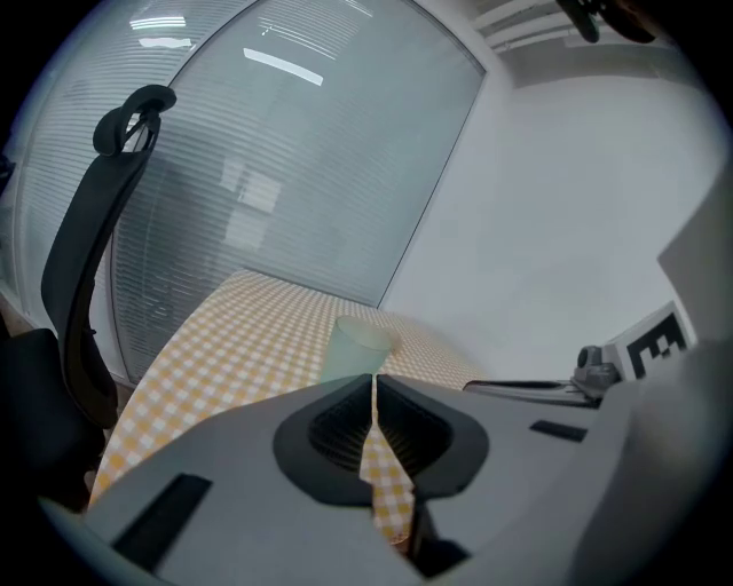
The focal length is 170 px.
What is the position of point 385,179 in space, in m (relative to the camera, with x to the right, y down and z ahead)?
(0.062, -0.416, 0.568)

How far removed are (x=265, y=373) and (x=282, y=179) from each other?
21.12 inches

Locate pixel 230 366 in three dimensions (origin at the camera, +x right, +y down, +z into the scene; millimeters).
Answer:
(-167, 91, 168)

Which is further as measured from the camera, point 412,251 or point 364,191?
point 412,251

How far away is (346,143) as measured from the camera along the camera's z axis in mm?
468

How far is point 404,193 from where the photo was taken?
62.0 centimetres

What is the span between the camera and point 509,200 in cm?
49.0

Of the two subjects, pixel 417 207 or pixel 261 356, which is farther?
pixel 417 207

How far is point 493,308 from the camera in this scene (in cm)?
52.9

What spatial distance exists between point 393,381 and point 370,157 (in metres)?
0.67

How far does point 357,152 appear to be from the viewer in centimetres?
49.4

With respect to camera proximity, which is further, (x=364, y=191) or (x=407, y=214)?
(x=407, y=214)

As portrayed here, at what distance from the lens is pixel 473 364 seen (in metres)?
0.55

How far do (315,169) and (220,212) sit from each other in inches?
12.74

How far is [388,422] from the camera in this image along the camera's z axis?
8.8 cm

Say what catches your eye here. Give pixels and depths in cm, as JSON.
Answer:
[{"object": "cup", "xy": [357, 349], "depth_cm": 17.8}]

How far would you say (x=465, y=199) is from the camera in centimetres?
61.8

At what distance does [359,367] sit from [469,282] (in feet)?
1.95
